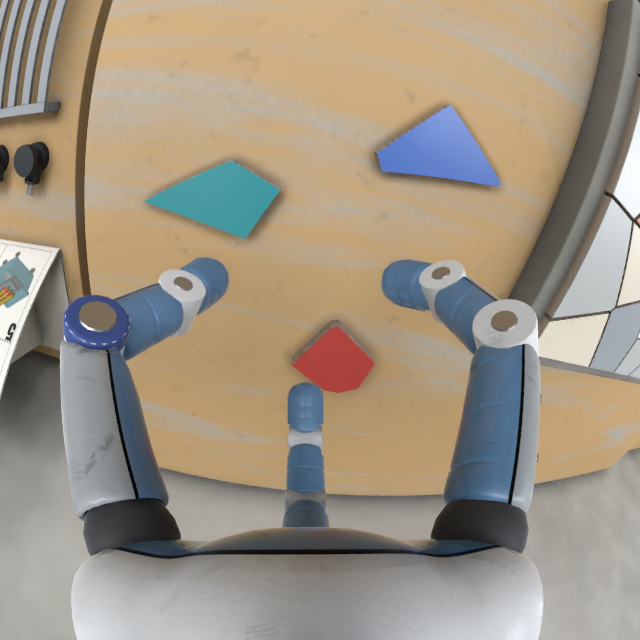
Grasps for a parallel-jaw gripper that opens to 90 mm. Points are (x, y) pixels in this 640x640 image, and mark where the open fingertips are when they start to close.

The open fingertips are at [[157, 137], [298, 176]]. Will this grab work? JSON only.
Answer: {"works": false, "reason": "slips"}

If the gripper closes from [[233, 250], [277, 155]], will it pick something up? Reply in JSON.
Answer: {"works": true}

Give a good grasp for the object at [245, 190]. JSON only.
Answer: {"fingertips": [[187, 237], [268, 148]]}

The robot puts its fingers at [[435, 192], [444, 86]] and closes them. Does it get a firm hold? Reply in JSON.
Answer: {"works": true}

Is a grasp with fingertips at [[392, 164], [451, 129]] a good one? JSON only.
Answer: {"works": false, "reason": "too_narrow"}

